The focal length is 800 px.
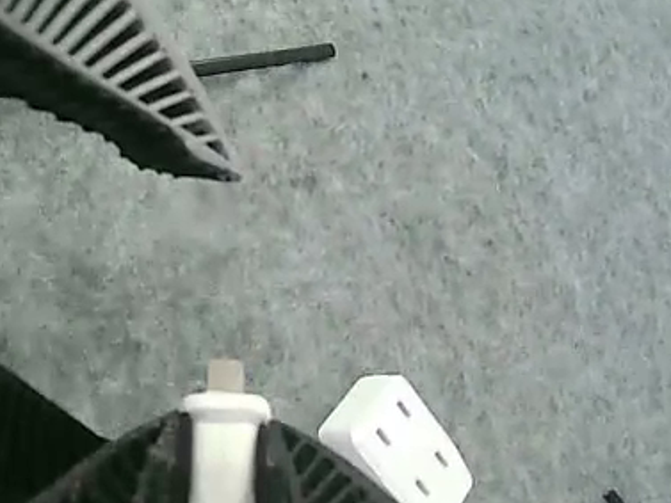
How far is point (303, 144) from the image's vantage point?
28.8 cm

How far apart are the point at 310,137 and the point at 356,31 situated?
5.4cm

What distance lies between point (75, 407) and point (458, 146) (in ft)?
0.604

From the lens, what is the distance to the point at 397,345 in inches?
11.18

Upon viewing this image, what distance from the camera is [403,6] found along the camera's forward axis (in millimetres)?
334

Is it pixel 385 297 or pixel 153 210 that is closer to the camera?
pixel 153 210

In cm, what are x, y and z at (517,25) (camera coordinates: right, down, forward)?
(7.9, -9.9, 36.8)

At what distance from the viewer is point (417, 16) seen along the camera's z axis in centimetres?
33.7

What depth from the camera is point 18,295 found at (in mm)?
220

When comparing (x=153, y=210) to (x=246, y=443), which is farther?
(x=153, y=210)

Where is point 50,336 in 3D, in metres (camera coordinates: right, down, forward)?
(-0.081, 0.024, 0.222)

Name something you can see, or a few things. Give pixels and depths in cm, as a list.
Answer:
- white two-prong plug (223, 495): 11.4 cm
- white outlet socket (403, 450): 24.5 cm

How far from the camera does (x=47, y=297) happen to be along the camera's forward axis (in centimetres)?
22.5

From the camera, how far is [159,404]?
0.232m

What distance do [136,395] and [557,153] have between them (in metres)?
0.217

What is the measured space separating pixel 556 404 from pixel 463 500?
61mm

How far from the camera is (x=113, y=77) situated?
120mm
